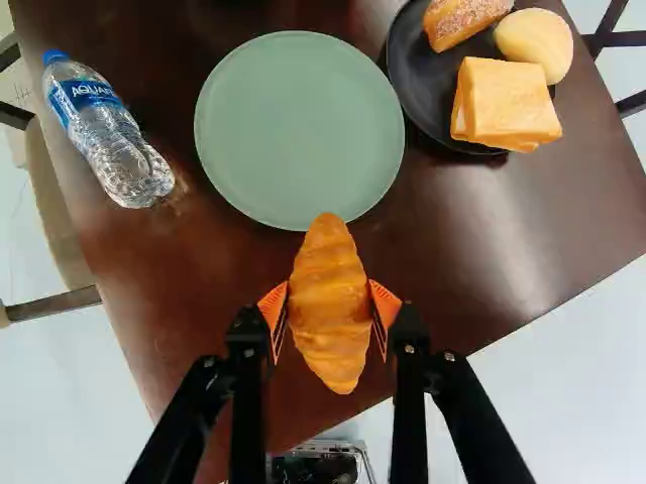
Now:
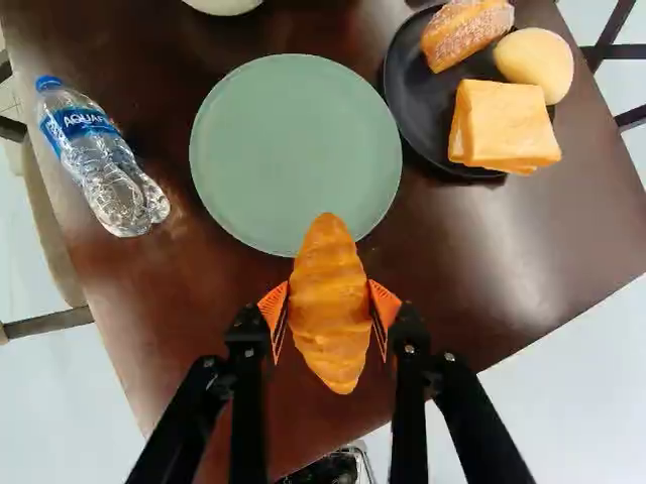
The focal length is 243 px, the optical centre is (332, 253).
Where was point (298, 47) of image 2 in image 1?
[301, 26]
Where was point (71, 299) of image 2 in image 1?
[74, 283]
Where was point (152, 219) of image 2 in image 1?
[158, 191]
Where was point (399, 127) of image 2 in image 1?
[402, 105]
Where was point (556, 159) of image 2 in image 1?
[557, 135]
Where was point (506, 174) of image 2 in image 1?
[507, 152]
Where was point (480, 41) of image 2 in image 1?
[482, 20]
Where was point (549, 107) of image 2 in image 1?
[550, 86]
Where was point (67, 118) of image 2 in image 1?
[74, 88]
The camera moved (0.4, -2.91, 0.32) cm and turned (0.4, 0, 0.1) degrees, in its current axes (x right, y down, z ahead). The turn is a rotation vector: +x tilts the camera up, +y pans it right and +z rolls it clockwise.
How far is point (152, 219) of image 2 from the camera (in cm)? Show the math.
In image 1: (158, 191)
Lens distortion: small
Without the rotation = (158, 191) rotated by (-0.4, 0, -0.1) degrees = (158, 193)
Shift in y = 193 - 219 = -26 px
Pixels from centre = 193 - 253 = -60 px
Depth = (focal length * move down - pixels from centre * move ahead) / shift = (243 * (-2.91) - (-60) * 0.32) / (-26) = (-707.13 - (-19.2)) / (-26) = -687.93 / (-26) = 26.5 cm
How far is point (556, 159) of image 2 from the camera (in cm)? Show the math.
In image 1: (557, 135)
Lens distortion: too large to triangulate
Estimated depth ~ 28.5 cm
